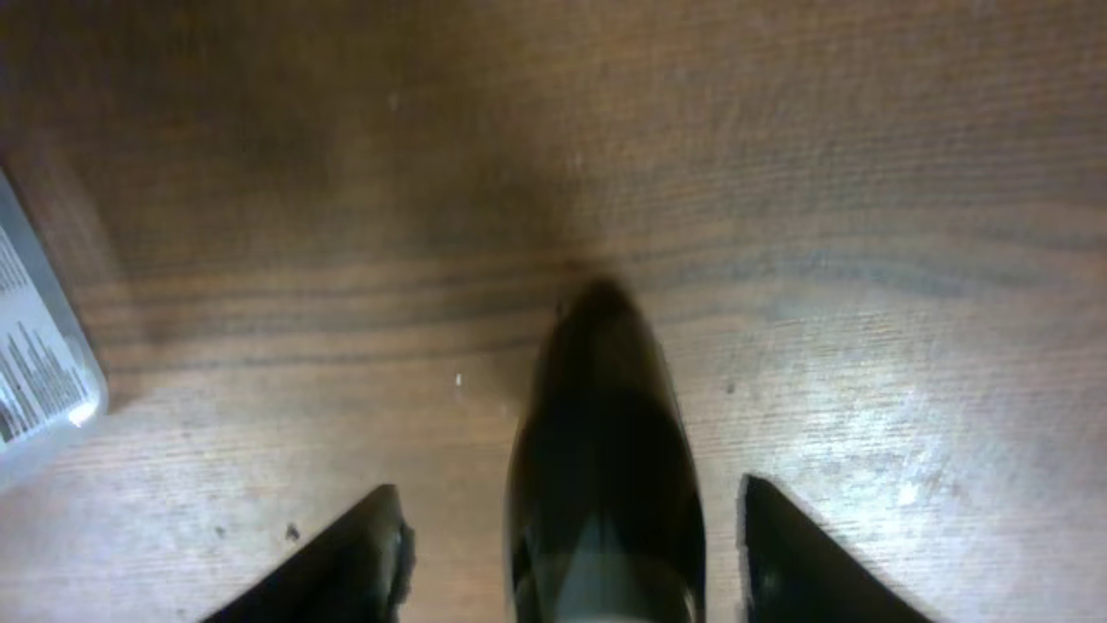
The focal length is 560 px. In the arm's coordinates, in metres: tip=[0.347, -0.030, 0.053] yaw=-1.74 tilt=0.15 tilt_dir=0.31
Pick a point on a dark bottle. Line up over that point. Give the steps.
Dark bottle: at (606, 511)
Going straight down, the gripper lands at: (565, 368)
Error right in the picture ≈ 0.009 m
Error up in the picture ≈ 0.011 m, ignoring height (the point only appears below the landing spot because of the viewpoint)
Picture right, in the arm's axes = (cos(yaw), sin(yaw)) = (cos(-1.74), sin(-1.74)) = (-0.168, -0.986)
Picture up, in the arm's axes = (-sin(yaw), cos(yaw)) = (0.986, -0.168)
Move = error right · picture right + error up · picture up = 0.009 · (-0.168, -0.986) + 0.011 · (0.986, -0.168) = (0.009, -0.011) m
New position = tip + move = (0.347, -0.030) + (0.009, -0.011) = (0.356, -0.041) m
Distance to move = √(0.009² + (-0.011)²) = 0.014 m
Lined up before the move (within 0.02 m)? 0.014 < 0.02, so yes
